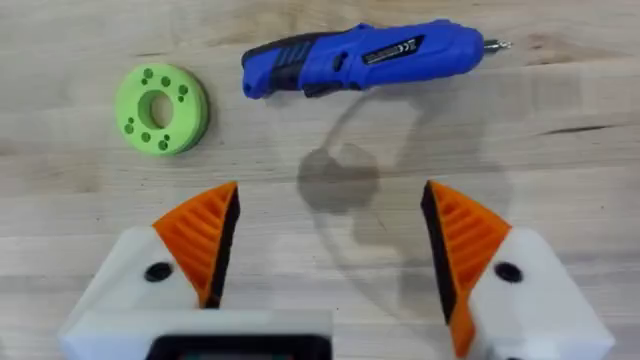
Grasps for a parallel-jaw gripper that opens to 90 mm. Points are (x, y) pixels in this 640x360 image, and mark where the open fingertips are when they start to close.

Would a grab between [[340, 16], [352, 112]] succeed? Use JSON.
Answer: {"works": true}

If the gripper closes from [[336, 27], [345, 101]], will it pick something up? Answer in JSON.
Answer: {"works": true}

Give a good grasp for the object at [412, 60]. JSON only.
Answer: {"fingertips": [[349, 15], [361, 106]]}

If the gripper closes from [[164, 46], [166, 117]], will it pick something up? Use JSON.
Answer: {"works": true}

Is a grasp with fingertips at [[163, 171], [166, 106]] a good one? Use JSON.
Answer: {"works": true}

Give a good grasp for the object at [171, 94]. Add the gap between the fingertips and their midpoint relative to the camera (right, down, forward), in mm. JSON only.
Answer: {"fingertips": [[165, 109], [168, 55]], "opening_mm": 52, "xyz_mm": [-155, -91, 361]}

